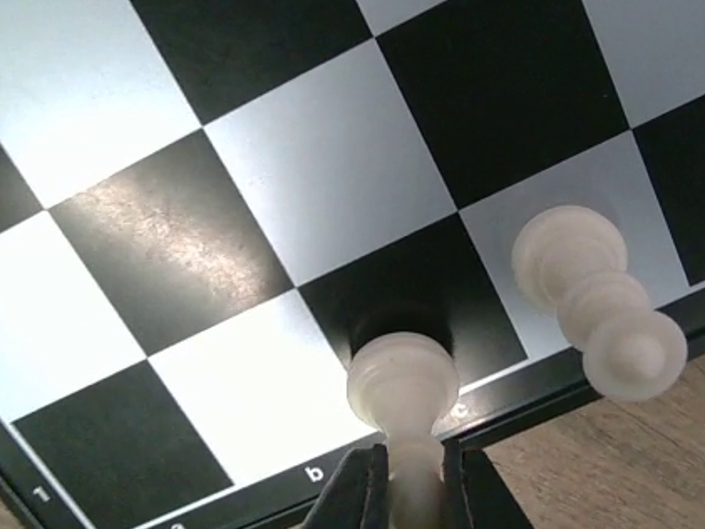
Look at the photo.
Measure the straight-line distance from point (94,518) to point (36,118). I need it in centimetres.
8.0 cm.

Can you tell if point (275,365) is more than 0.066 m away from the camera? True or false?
True.

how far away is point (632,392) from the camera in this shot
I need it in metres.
0.076 m.

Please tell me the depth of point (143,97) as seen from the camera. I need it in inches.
4.2 in.

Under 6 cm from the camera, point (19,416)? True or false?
False.

